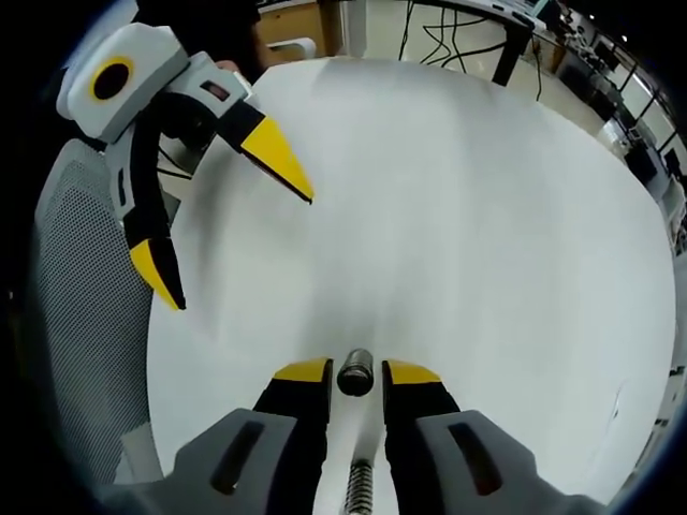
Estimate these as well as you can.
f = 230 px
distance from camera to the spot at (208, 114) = 87 mm
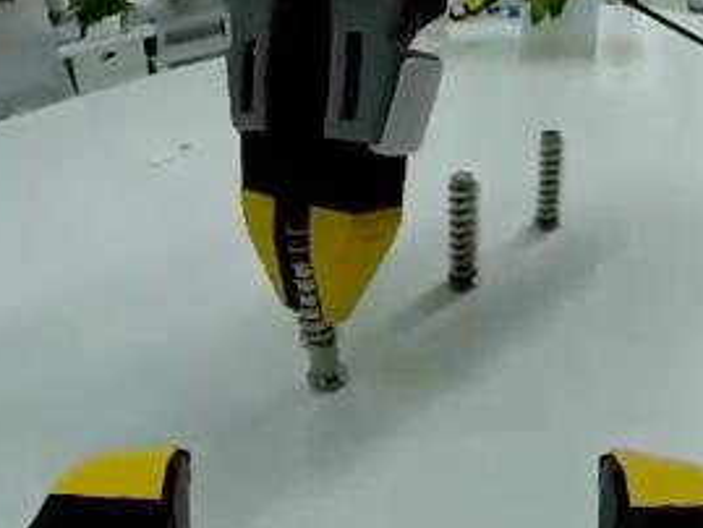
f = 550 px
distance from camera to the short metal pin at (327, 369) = 217 mm
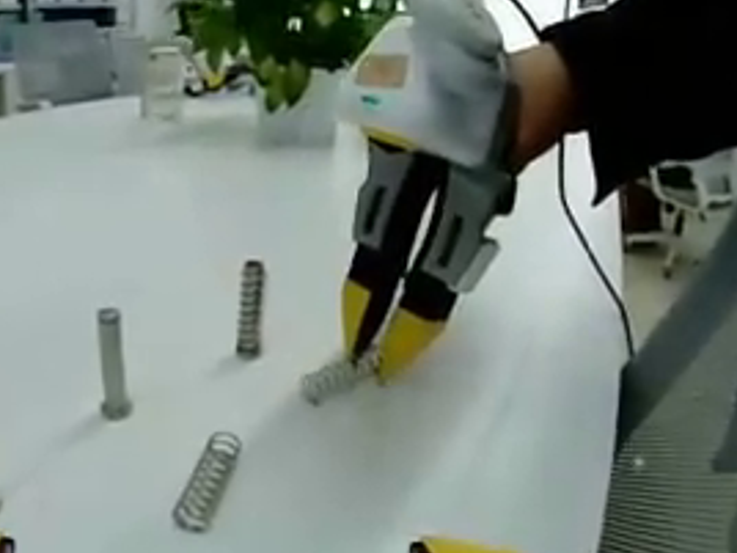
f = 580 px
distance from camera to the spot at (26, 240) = 455 mm
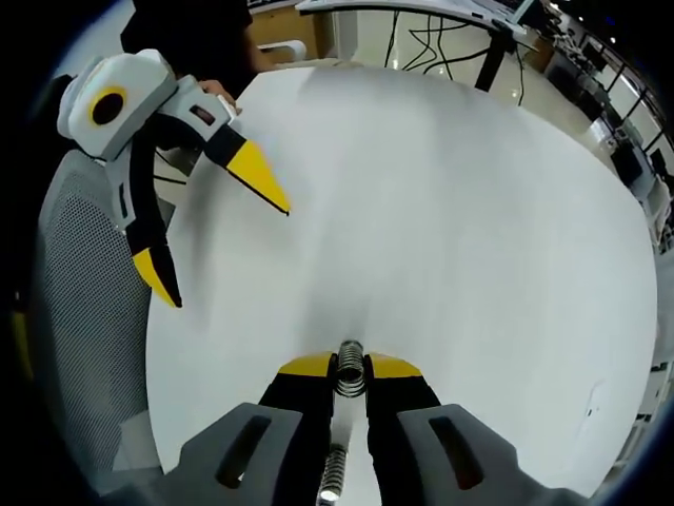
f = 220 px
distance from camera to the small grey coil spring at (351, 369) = 100 mm
